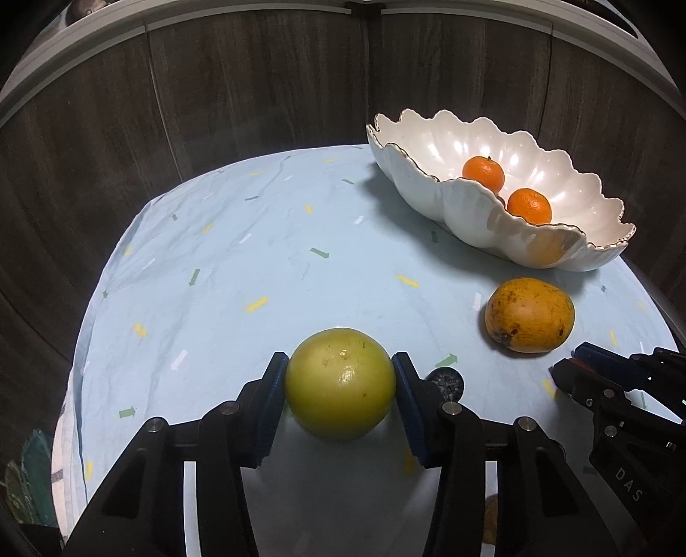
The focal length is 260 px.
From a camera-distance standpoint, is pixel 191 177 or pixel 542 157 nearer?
pixel 542 157

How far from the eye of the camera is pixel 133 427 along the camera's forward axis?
102 millimetres

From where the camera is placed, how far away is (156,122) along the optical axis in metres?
0.25

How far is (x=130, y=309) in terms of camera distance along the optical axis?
0.16 m

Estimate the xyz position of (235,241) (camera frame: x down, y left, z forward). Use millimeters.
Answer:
(-41, 87, 204)

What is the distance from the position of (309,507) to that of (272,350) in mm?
86

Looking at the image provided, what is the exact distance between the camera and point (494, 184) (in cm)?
21.8

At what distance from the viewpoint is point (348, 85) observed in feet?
1.45

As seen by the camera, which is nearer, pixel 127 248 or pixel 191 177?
pixel 127 248

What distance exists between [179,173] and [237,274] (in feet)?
0.97

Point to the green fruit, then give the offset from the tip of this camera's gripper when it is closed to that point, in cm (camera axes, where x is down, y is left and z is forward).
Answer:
(340, 388), offset (-0.1, 0.0, -4.3)

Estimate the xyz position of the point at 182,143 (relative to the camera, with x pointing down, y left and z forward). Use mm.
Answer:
(-227, 243, 306)

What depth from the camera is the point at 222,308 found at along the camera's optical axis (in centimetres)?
16.0

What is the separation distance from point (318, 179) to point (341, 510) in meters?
0.29

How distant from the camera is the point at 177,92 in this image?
24.6 centimetres

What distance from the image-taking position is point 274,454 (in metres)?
0.10

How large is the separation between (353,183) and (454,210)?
0.14m

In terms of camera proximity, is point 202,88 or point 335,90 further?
point 335,90

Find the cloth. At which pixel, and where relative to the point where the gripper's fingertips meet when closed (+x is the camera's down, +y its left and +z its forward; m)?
(239, 265), offset (-0.053, 0.074, 0.055)
